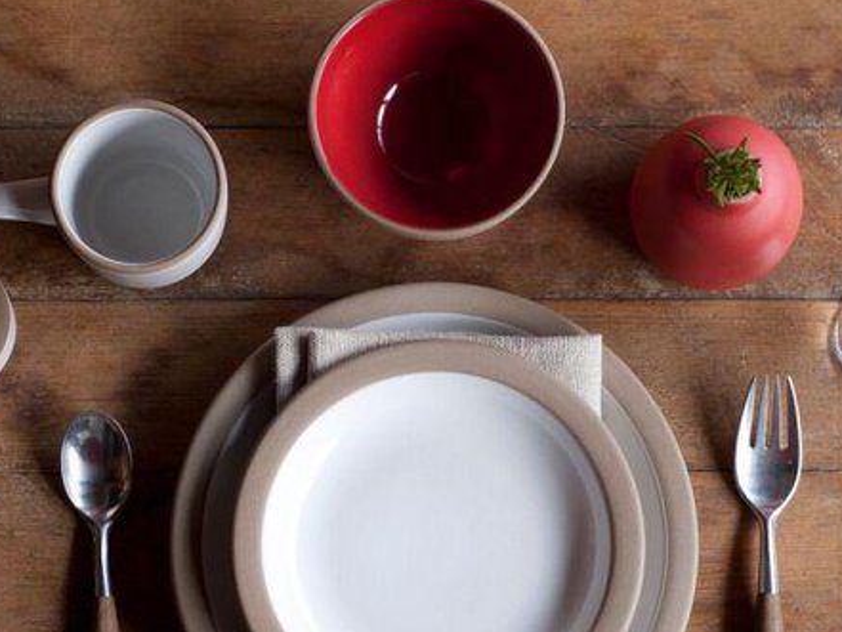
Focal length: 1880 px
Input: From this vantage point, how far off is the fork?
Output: 99.7 centimetres
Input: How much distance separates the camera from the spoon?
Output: 98.9 centimetres
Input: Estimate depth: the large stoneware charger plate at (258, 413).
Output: 96.9 centimetres
